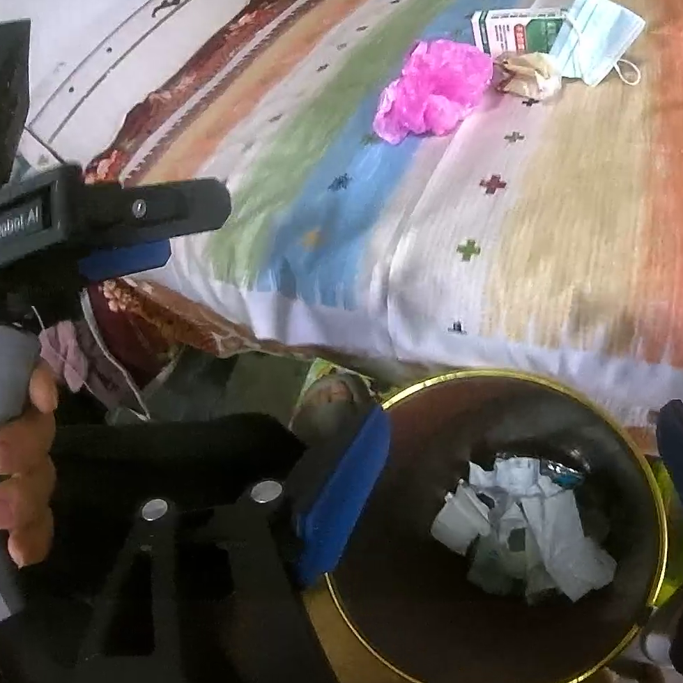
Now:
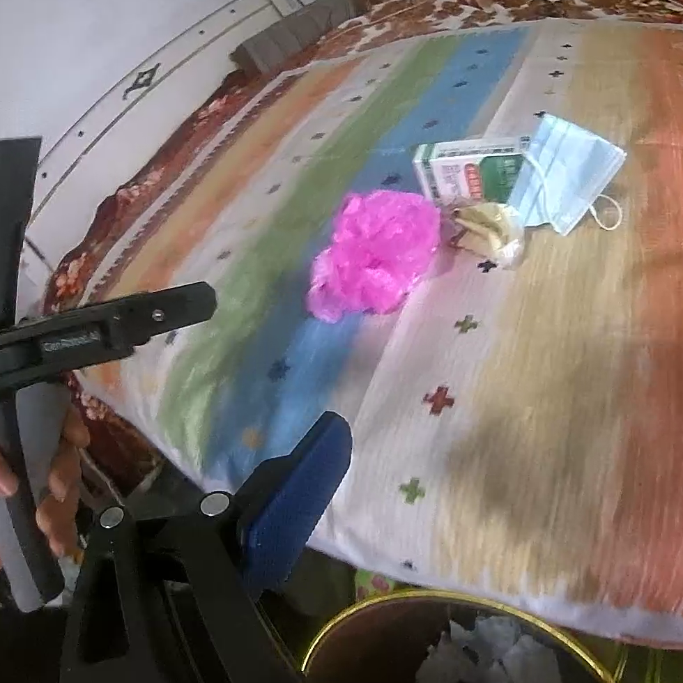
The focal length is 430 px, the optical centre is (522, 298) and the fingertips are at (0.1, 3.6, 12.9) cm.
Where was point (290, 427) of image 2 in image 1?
[351, 222]
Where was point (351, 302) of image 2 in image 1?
[415, 120]
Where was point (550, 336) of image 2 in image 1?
[584, 144]
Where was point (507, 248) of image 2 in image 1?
[549, 83]
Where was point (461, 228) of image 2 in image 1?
[508, 75]
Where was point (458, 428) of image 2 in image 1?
[509, 201]
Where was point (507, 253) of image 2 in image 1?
[549, 87]
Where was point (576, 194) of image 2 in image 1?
[604, 54]
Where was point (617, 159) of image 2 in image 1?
[638, 26]
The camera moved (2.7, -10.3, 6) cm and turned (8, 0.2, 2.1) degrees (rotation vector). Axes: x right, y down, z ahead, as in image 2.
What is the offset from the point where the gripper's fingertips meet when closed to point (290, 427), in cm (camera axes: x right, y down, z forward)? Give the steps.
In image 1: (351, 222)
Lens distortion: too large to triangulate
Estimated depth ~ 26.6 cm
Right of the camera ~ -16.6 cm
Down from the camera ~ 9.3 cm
From the fingertips = (right, down, depth) - fingertips = (-16.6, 9.3, 26.6) - (0.1, 3.6, 12.9) = (-16.7, 5.7, 13.7) cm
Would the fingertips close on that exact spot? no
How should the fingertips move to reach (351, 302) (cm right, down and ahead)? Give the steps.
In image 1: (415, 120)
Lens distortion: too large to triangulate
Estimated depth ~ 29.5 cm
Right of the camera ~ -12.4 cm
Down from the camera ~ 0.3 cm
From the fingertips = (right, down, depth) - fingertips = (-12.4, 0.3, 29.5) - (0.1, 3.6, 12.9) = (-12.5, -3.3, 16.6) cm
Would the fingertips close on that exact spot? no
